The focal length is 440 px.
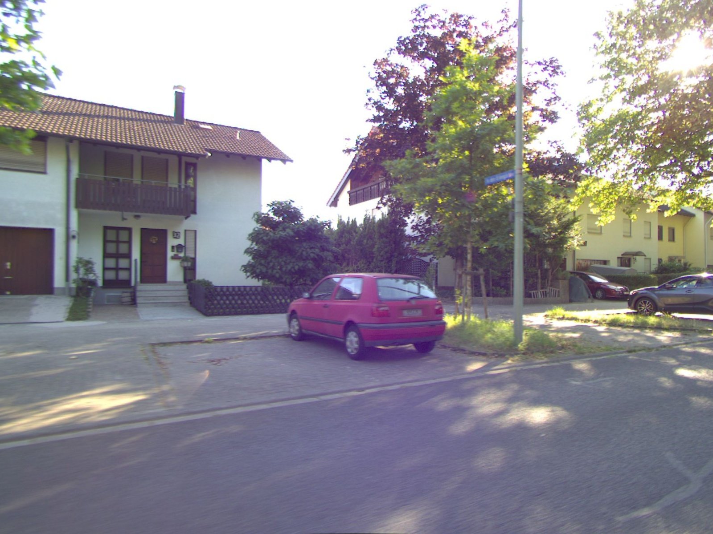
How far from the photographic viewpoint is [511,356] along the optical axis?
7.47 metres

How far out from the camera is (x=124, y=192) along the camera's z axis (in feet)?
51.0

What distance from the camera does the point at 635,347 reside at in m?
8.69

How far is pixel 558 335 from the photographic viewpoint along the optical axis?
31.6 ft

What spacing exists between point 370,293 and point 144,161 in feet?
45.4

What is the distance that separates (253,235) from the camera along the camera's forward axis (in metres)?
15.5

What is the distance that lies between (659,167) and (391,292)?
20.6 metres

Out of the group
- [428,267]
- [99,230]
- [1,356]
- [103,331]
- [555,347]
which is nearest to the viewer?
[1,356]

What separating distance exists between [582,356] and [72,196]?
15.7m

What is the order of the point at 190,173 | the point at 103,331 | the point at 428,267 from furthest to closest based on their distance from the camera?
the point at 428,267 > the point at 190,173 > the point at 103,331

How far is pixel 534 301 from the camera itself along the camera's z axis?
20253 millimetres

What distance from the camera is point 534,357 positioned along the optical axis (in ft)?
24.5

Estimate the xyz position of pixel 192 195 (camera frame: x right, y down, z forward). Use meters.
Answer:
(-6.68, -2.81, 18.01)

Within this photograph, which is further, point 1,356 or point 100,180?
point 100,180

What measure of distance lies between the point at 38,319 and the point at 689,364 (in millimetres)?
14329

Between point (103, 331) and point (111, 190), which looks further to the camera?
point (111, 190)

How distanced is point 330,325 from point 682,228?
43640 millimetres

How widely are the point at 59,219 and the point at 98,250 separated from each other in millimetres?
1927

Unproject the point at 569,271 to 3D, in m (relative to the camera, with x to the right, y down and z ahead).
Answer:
(12.11, 0.26, 24.80)

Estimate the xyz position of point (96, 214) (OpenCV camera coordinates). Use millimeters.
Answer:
(-9622, -1878, 16338)

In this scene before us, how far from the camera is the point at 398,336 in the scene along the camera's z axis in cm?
705

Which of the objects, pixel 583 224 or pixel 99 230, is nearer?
pixel 99 230

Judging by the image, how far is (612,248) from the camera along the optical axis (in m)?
32.3
